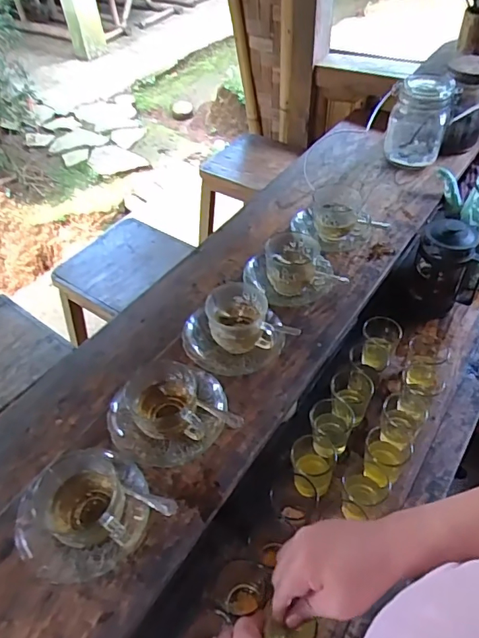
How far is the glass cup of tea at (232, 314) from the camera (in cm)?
66.2
